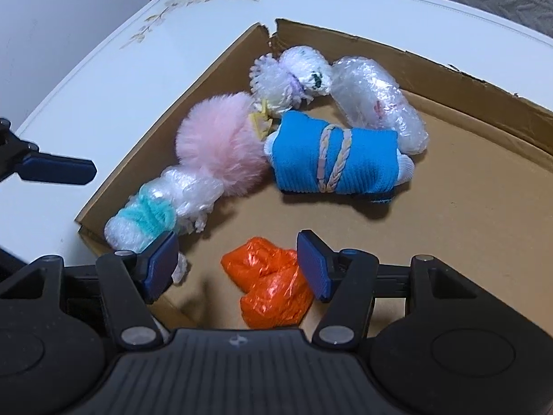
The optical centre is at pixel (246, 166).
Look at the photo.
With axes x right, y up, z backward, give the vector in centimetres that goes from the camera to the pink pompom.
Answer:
(-1.1, 1.2, -20.7)
